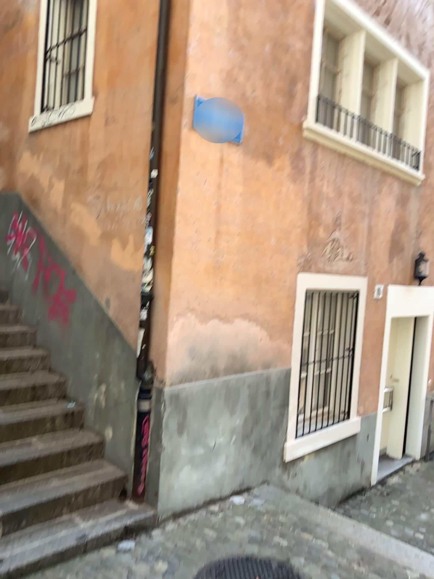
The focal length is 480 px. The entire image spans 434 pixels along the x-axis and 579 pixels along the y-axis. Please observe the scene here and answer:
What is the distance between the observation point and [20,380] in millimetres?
3869

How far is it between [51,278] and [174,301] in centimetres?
157

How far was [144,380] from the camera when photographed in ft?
11.3

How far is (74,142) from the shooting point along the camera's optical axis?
4191 mm

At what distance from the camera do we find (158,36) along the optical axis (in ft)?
11.2

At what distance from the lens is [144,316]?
3.61 meters

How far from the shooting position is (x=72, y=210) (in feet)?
13.7

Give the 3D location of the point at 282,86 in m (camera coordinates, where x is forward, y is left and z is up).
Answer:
(4.04, -0.54, 1.69)

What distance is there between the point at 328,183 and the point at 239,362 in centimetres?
198

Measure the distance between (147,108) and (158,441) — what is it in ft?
7.93

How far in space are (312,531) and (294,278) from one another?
2048mm

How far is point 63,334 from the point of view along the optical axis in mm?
4223

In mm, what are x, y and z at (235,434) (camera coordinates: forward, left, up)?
(3945, -141, -1200)

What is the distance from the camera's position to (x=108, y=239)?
3.80m

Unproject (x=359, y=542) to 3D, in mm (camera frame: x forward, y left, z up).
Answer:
(3367, -990, -1783)

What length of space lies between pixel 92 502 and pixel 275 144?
308 cm

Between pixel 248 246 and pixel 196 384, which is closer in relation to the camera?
pixel 196 384

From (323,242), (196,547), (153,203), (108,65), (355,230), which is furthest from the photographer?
(355,230)

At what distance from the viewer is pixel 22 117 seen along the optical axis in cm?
482

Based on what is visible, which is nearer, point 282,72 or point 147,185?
point 147,185

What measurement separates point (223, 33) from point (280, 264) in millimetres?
1856

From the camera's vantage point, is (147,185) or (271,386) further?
(271,386)

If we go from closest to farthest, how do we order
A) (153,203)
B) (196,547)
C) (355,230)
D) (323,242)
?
(196,547), (153,203), (323,242), (355,230)
